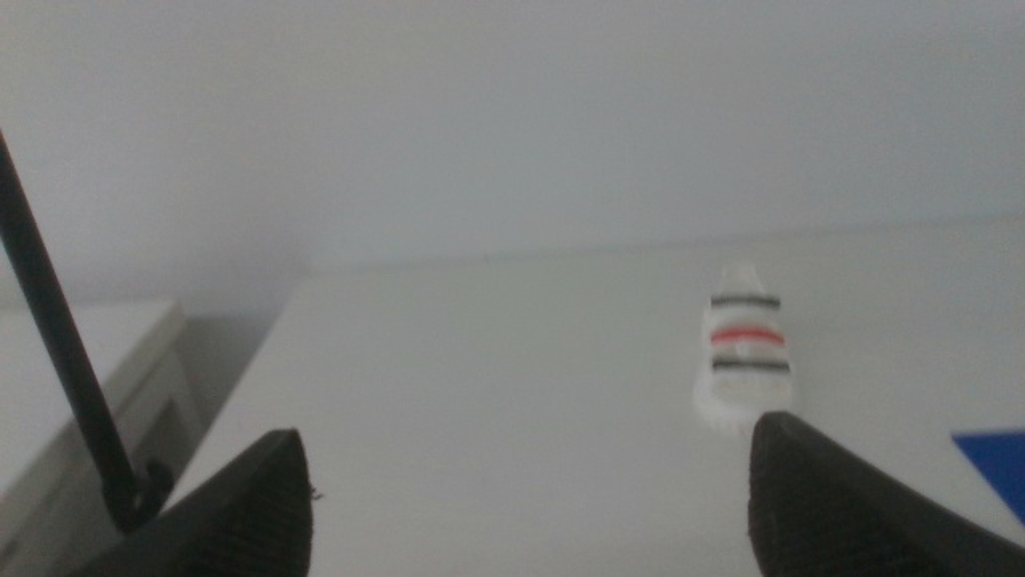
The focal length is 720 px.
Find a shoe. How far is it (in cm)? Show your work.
Position in the image: (745, 345)
Endpoints: (702, 349), (788, 349)
Span in the image = 788 - 702 = 86 px
True span ≈ 4.7 cm
Depth = focal length × true span / span in the image = 720 × 4.7 / 86 = 39.3 cm
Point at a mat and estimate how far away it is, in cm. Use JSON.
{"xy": [996, 457], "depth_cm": 35.5}
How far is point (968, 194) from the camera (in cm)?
62.8
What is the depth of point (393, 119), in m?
0.603
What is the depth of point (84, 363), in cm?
45.3
